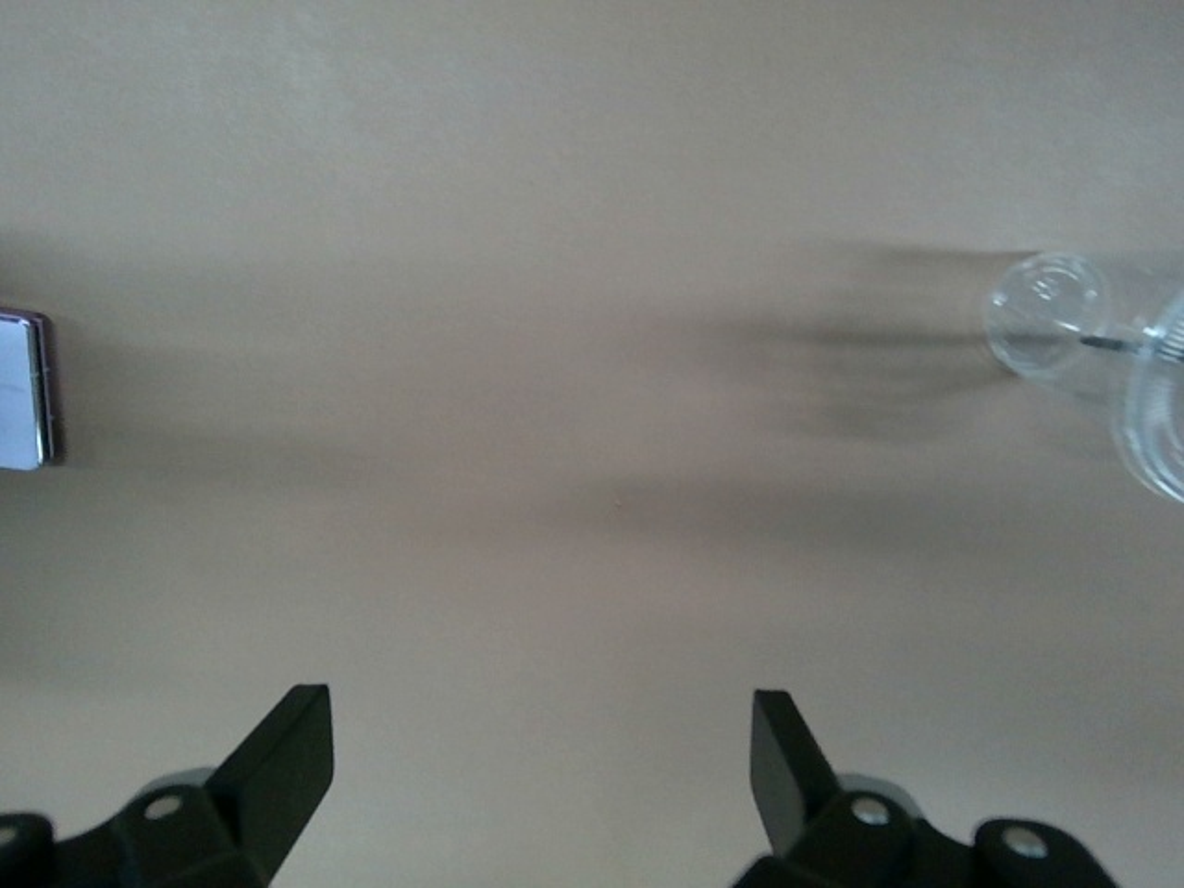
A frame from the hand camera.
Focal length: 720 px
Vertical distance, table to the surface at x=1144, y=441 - 14.1 centimetres
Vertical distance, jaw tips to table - 24.1 centimetres
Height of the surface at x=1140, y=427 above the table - 14.1 centimetres
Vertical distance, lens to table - 37.6 centimetres
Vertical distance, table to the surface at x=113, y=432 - 0.0 centimetres
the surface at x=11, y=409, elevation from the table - 1.8 centimetres
